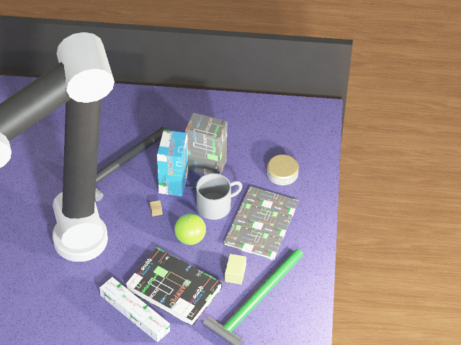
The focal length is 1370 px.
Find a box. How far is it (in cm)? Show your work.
Position in the image: (207, 144)
Opposite edges: (187, 143), (226, 144)
Size in the image = √((226 − 187)² + (144 − 143)²) = 39 px
Actual size ≈ 10.3 cm
Depth = focal length × actual size ÷ size in the image = 1370 × 10.3 ÷ 39 = 361.8 cm
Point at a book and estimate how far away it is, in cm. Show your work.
Position in the image: (261, 223)
Opposite edges: (238, 212), (284, 232)
Size in the image = √((284 − 238)² + (232 − 212)²) = 50 px
Actual size ≈ 13.5 cm
Depth = focal length × actual size ÷ size in the image = 1370 × 13.5 ÷ 50 = 369.9 cm
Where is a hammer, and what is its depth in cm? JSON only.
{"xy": [127, 158], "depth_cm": 369.1}
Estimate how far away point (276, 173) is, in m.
3.646
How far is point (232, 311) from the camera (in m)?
3.413
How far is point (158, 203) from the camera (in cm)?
358.9
